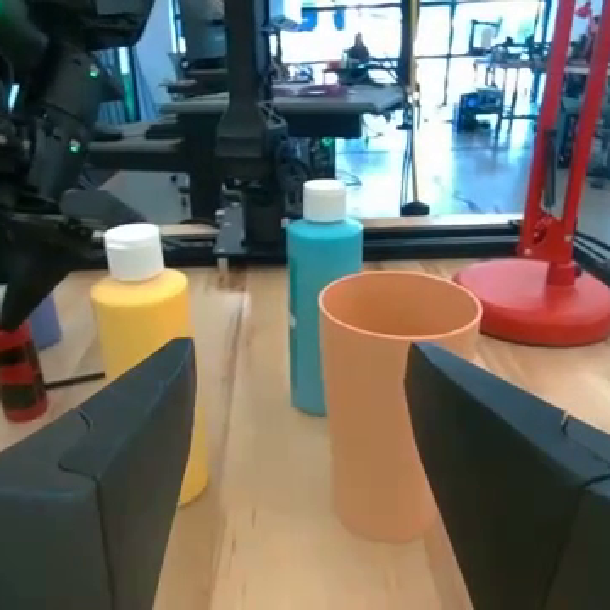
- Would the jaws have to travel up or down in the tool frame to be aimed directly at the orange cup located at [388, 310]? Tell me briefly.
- Move the gripper down.
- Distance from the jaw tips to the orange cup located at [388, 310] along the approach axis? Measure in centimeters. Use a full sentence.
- Only counting the approach direction, the orange cup located at [388, 310] is forward of the fingertip plane by 17.9 cm.
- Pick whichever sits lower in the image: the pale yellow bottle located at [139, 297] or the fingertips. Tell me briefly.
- In the image, the fingertips appear lower than the pale yellow bottle located at [139, 297].
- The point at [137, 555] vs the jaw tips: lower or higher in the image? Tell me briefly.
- In the image, the point at [137, 555] appears lower than the jaw tips.
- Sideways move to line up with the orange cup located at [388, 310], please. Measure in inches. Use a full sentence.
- The side-to-side move that centers the gripper on the orange cup located at [388, 310] is 2.3 in to the right.
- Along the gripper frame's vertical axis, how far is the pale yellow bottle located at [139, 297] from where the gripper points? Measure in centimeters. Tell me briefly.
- Shift 3.3 cm down.
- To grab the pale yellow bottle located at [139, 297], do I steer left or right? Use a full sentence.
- The lateral correction needed for the pale yellow bottle located at [139, 297] is to the left.
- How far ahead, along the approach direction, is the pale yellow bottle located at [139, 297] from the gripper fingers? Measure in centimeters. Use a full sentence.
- Depth-wise, along the approach, the pale yellow bottle located at [139, 297] lies in front of the fingers by 15.5 cm.
